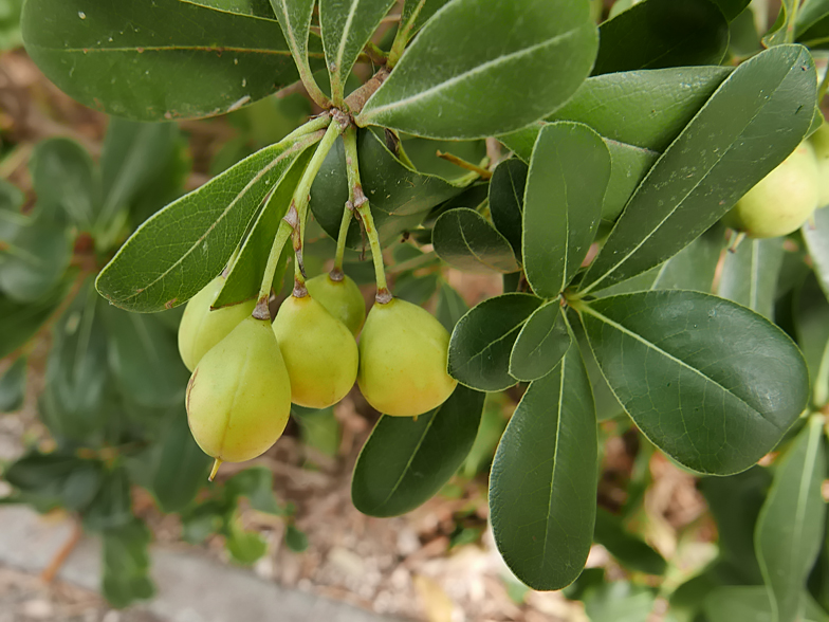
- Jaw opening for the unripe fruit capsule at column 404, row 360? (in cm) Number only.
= 1
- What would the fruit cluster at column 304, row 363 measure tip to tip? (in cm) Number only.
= 3
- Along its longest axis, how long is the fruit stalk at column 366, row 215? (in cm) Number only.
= 2
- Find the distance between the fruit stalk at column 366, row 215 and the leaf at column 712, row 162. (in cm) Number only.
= 5
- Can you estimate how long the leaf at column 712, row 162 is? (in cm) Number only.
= 4
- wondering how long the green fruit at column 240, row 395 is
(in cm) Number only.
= 2
